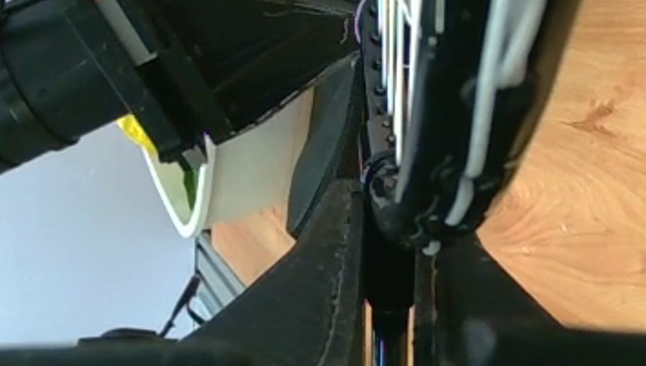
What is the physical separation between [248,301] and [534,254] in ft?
0.766

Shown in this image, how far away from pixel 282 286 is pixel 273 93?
0.741 feet

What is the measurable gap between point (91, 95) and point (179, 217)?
0.292 m

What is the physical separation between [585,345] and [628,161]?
0.239 m

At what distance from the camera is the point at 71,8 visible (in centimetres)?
26.4

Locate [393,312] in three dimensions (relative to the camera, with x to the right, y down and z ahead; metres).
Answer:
(0.010, 0.018, 0.115)

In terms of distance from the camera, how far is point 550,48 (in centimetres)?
6.4

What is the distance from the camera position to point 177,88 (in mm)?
296

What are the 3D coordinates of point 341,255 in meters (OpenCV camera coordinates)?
(0.003, 0.009, 0.104)

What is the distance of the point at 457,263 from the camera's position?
9.9 cm

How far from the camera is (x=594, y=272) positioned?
27.3 cm

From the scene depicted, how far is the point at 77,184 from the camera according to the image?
0.855m

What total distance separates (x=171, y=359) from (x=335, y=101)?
0.443 metres

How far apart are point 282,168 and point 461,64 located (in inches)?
18.75

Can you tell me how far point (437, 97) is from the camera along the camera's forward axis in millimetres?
71

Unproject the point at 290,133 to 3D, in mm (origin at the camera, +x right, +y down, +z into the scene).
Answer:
(-21, -34, 527)

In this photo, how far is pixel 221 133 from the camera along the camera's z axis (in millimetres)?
313

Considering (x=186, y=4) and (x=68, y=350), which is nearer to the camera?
(x=68, y=350)

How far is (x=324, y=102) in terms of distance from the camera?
0.496 m
